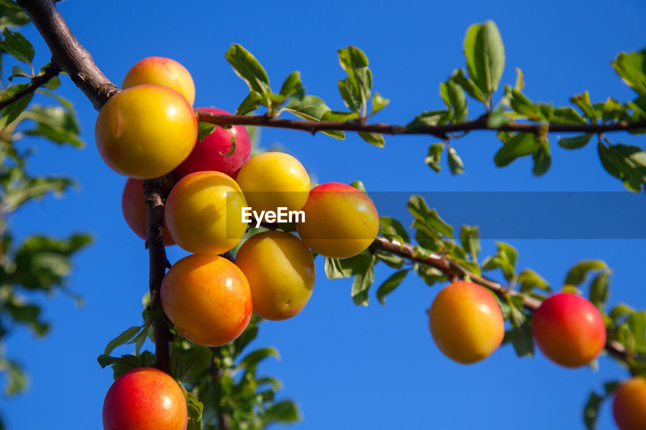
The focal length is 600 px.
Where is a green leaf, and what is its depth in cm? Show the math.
Location: (484, 56)
Opposite edges: (482, 24), (488, 99)
Span in the image = √((488 − 482)² + (99 − 24)²) = 75 px
Actual span ≈ 2.4 cm
Distance = focal length × actual span / span in the image = 600 × 2.4 / 75 = 19.2 cm
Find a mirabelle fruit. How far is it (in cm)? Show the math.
Location: (146, 131)
Opposite edges: (97, 145), (195, 117)
Span in the image = √((195 − 97)² + (145 − 117)²) = 102 px
Actual span ≈ 3.0 cm
Distance = focal length × actual span / span in the image = 600 × 3.0 / 102 = 17.6 cm
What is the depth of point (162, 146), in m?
0.175
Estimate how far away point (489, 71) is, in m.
0.190
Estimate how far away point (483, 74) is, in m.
0.191
